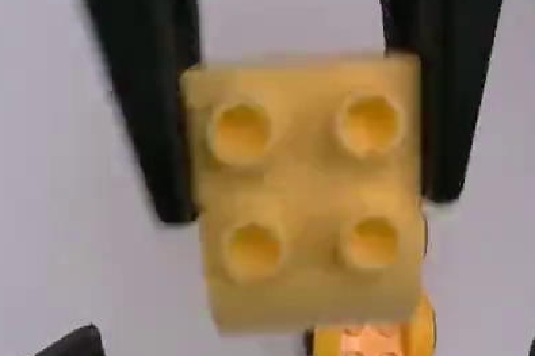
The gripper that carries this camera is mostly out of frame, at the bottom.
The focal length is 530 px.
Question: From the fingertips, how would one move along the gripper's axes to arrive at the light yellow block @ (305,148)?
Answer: left 0.2cm / up 4.3cm / back 0.6cm

